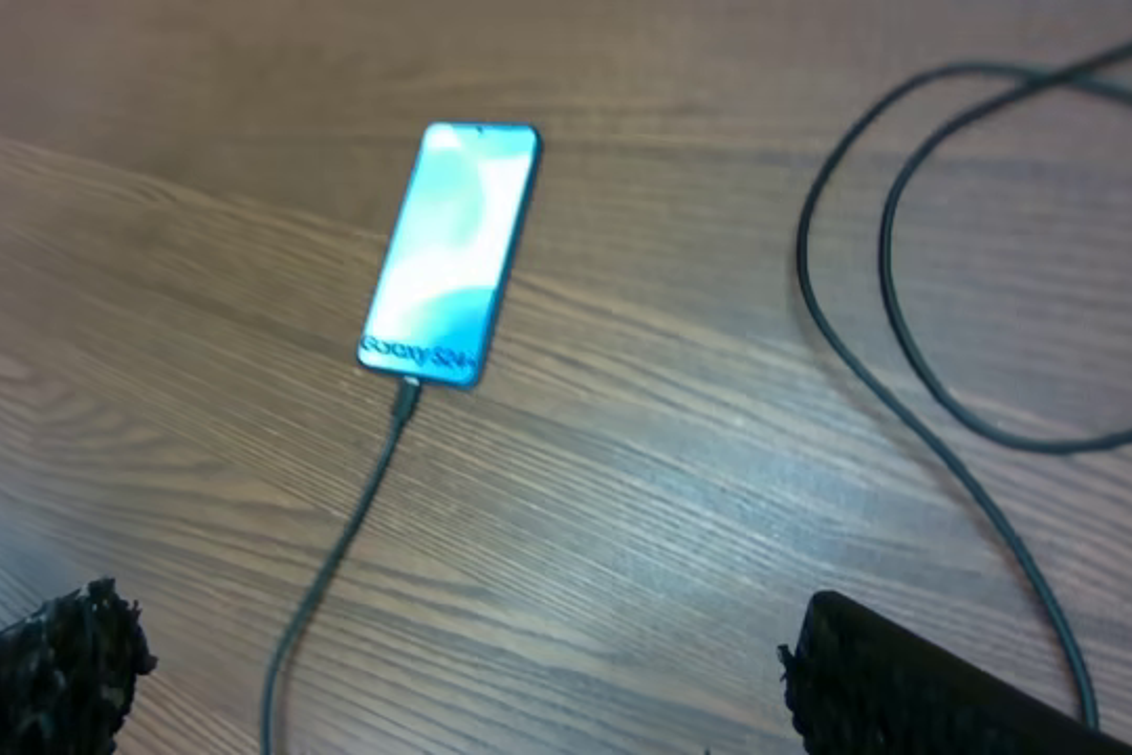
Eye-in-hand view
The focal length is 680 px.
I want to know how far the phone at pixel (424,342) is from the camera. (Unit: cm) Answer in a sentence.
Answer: Seen from the camera, the phone at pixel (424,342) lies at a depth of 37.8 centimeters.
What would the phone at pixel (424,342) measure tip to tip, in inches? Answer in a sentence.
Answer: In the real world, the longest dimension of the phone at pixel (424,342) is about 6.2 inches.
